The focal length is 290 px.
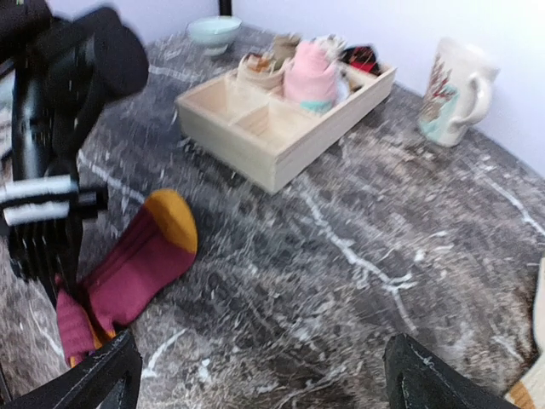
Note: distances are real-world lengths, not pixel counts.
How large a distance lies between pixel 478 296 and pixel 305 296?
17.5cm

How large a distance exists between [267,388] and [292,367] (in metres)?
0.024

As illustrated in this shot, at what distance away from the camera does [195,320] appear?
215mm

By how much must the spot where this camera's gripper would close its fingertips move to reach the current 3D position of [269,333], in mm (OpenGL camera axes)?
(3, -47, -116)

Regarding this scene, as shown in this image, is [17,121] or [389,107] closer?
[17,121]

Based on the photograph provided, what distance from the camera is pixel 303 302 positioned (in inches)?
8.94

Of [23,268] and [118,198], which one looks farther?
[118,198]

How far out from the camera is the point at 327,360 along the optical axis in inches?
7.71

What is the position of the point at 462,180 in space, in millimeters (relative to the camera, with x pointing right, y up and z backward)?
(260, 33, -322)

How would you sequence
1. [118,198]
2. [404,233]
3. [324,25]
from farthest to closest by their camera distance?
[324,25] > [118,198] > [404,233]

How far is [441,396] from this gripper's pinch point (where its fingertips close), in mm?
60

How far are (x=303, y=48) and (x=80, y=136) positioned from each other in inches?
9.66

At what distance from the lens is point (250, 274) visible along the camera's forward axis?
242 millimetres

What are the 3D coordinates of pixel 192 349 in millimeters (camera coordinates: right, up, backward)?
(-55, -110, -200)

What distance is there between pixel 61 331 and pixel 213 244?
0.152 metres

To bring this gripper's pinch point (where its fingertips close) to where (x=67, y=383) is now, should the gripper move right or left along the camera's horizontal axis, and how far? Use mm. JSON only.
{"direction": "left", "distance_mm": 53}

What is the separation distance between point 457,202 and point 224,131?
282mm

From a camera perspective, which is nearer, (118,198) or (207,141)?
(118,198)

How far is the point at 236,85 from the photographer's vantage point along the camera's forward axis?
35.0cm

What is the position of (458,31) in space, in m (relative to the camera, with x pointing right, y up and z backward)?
(0.331, 0.297, -0.360)

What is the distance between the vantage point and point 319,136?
1.016 feet

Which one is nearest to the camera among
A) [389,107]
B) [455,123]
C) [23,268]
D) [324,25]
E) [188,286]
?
[23,268]

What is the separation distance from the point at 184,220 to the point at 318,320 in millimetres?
139

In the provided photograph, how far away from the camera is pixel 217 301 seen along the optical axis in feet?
0.743

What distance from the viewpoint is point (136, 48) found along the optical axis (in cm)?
16.9

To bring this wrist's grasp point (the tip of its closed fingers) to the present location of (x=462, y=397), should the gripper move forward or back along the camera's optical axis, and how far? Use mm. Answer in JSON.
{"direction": "back", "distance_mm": 44}

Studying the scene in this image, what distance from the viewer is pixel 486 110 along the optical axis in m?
0.260
